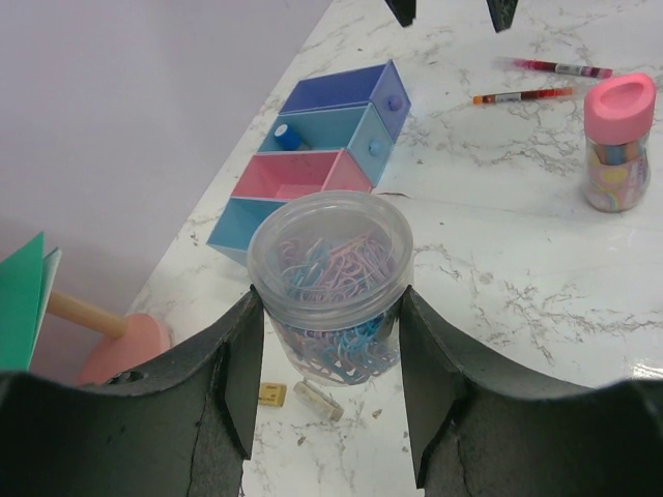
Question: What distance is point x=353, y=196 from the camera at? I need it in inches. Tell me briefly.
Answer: Point x=353, y=196 has a depth from the camera of 6.2 inches.

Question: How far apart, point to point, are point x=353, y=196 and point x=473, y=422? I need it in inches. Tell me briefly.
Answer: The distance of point x=353, y=196 from point x=473, y=422 is about 4.1 inches.

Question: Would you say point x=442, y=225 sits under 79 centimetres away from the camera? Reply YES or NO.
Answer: YES.

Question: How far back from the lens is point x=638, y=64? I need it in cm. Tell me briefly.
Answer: Point x=638, y=64 has a depth from the camera of 42.7 centimetres.

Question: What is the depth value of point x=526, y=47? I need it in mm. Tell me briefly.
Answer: The distance from the camera to point x=526, y=47 is 520 millimetres.

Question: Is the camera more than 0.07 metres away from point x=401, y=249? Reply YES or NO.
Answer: YES.

